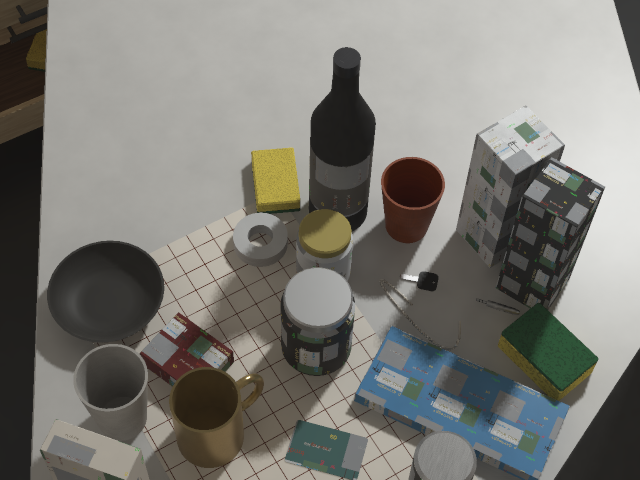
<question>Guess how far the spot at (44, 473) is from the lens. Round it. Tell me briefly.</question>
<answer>1.4m, roughly.</answer>
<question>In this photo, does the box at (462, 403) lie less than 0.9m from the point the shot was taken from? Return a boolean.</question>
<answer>False</answer>
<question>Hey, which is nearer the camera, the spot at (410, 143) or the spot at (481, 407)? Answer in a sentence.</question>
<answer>I'd say the spot at (481, 407).</answer>
